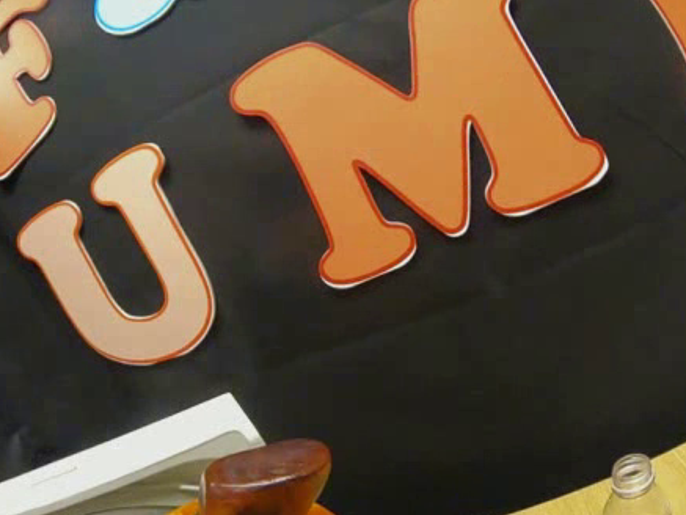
[request] Depth comparison between the wooden spoon @ <256, 504> and the point at <510, 338>: which is farther? Reply in plain English.
[reply] From the camera's viewpoint, the farther of the wooden spoon @ <256, 504> and the point at <510, 338> is the point at <510, 338>.
[request] Let me check the distance from the wooden spoon @ <256, 504> to the point at <168, 19>. Reply in plain English.
[reply] Measured in 3D, the distance from the wooden spoon @ <256, 504> to the point at <168, 19> is 655 millimetres.
[request] Is the point at <636, 321> set back farther from the camera than the point at <8, 105>? (Y/N)
[reply] N
[request] Which sits closer to the camera, the point at <413, 94> or the point at <3, 336>, in this frame? Reply in plain English.
[reply] Comparing the point at <413, 94> with the point at <3, 336>, the nearer to the camera is the point at <413, 94>.
[request] How far off is the point at <168, 19> from whoever took this picture? Reply in plain English.
[reply] The camera sees the point at <168, 19> at a depth of 558 millimetres.
[request] 400 millimetres: is the point at <123, 138> farther than that from the camera? (Y/N)
[reply] Y
[request] What's the as-the-crow-flies distance from the point at <636, 321> to the point at <123, 138>? Reply in plain English.
[reply] The Euclidean distance from the point at <636, 321> to the point at <123, 138> measures 698 millimetres.
[request] How far does the point at <3, 336> sit from the point at <413, 94>? Reply in plain English.
[reply] The actual distance between the point at <413, 94> and the point at <3, 336> is close to 761 millimetres.
